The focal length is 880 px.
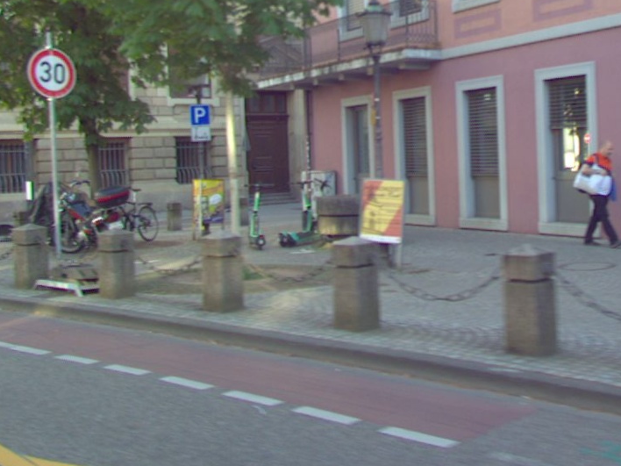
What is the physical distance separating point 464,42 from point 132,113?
6.61m

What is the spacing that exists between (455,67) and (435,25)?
3.52 ft

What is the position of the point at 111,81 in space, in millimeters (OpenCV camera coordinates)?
(-3716, -2814, 16963)

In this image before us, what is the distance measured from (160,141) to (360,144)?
44.2 feet

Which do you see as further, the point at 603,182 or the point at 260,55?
the point at 603,182

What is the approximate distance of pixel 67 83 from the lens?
36.3 ft

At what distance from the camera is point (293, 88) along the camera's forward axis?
73.6ft

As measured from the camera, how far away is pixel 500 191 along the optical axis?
671 inches

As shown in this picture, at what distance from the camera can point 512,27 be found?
52.4 ft

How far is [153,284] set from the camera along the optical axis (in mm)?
11756

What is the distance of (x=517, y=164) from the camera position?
53.1ft

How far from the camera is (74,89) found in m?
13.1

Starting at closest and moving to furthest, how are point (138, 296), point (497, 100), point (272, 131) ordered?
point (138, 296), point (497, 100), point (272, 131)

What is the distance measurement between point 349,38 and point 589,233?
380 inches

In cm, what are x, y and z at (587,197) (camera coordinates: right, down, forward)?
(433, -54, 1329)

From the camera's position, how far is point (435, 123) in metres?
18.4

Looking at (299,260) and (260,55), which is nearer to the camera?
(260,55)

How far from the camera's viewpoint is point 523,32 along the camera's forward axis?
1577 cm

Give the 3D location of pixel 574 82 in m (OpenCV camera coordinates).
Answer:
(4.67, -2.59, 14.93)

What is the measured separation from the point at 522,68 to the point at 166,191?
20161mm

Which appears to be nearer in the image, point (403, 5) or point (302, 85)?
point (403, 5)

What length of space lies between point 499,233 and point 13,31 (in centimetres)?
1005

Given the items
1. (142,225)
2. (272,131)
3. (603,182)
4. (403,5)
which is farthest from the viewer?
(272,131)
